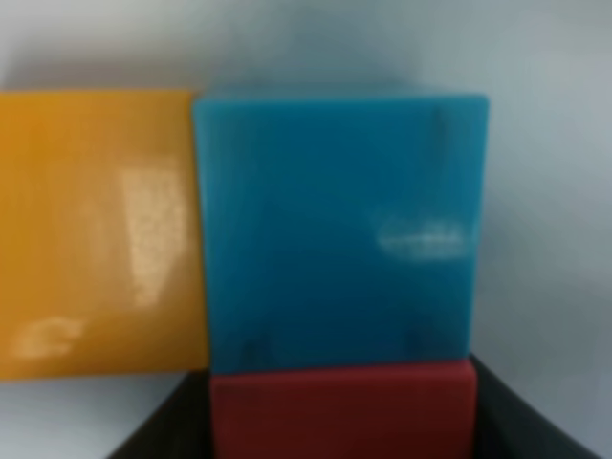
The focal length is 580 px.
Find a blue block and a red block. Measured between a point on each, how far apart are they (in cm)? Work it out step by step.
Blue block: pixel (340, 224), depth ≈ 8.6 cm
Red block: pixel (342, 411), depth ≈ 9.1 cm
Gap in the image plane ≈ 2.9 cm
Depth gap = 9.1 - 8.6 = 0.5 cm
Distance = sqrt(gap in the image plane^2 + depth gap^2) = sqrt(2.9^2 + 0.5^2) = 2.9 cm
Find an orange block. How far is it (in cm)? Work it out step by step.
Pixel: (100, 230)
Opposite edges: (97, 90), (104, 373)
Span in pixels = sqrt((104 - 97)^2 + (373 - 90)^2) = 283 px
True span ≈ 4.3 cm
Distance = focal length * true span / span in pixels = 580 * 4.3 / 283 = 8.8 cm
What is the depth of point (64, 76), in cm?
11.0
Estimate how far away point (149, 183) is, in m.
0.086
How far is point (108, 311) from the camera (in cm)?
8.9
